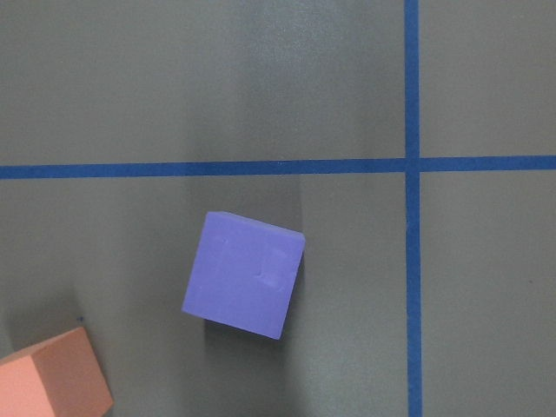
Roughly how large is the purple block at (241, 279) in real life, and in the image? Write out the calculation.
True span ≈ 6.3 cm
Edge pixels: (230, 325), (257, 220)
Span in pixels = √((257 − 230)² + (325 − 220)²) = 108 px
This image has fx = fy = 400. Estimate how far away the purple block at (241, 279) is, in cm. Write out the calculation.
Distance from the camera = focal length × true span / span in pixels = 400 × 6.3 / 108 = 23.3 cm
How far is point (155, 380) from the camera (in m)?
0.302
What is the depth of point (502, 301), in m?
0.285
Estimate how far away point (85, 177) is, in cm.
30.1
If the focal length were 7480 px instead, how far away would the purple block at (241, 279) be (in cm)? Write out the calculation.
Distance from the camera = focal length × true span / span in pixels = 7480 × 6.3 / 108 = 436.3 cm
